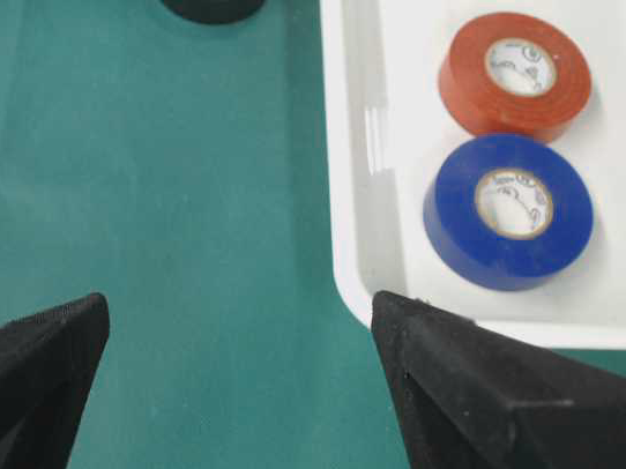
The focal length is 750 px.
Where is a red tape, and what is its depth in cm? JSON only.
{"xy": [516, 72], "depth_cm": 38.4}
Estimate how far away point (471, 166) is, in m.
0.348
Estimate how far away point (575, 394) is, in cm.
9.3
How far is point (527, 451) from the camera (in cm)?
8.6
